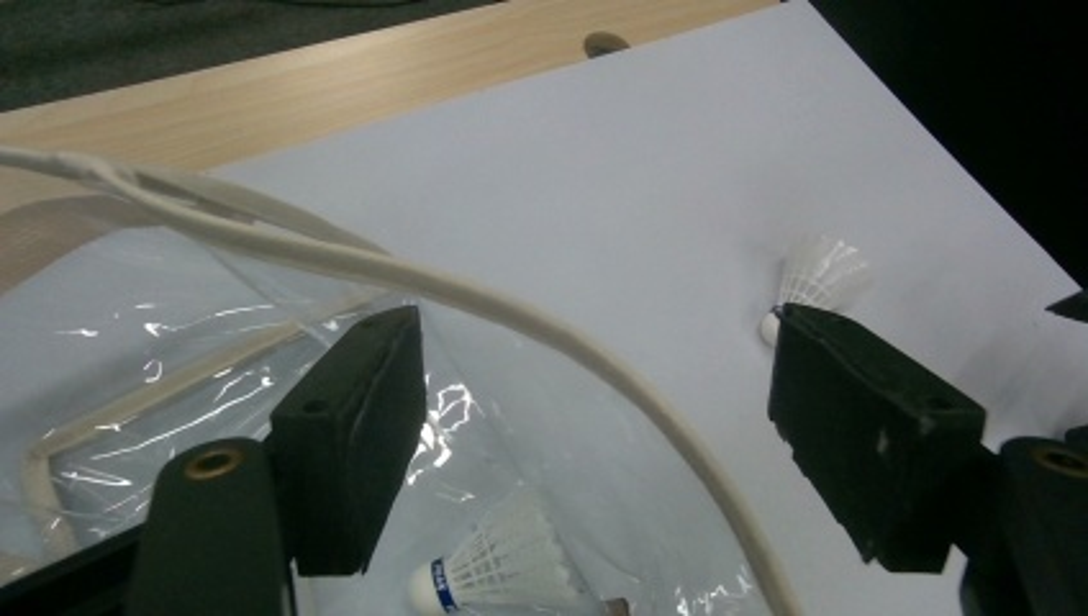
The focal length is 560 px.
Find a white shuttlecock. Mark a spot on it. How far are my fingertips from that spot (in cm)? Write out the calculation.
Where the fingertips would meet: pixel (592, 344), depth: about 11.4 cm
White shuttlecock: pixel (824, 270), depth: about 38.1 cm
Ahead = object depth - fingertip depth = 38.1 - 11.4 = 26.7 cm
Right of the fingertips: about 18.3 cm
Down from the fingertips: about -3.3 cm
Total distance = sqrt(ahead^2 + right^2 + down^2) = sqrt(26.7^2 + 18.3^2 + (-3.3)^2) = 32.5 cm
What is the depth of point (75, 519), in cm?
26.0
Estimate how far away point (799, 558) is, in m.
0.341
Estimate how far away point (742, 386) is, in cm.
38.1
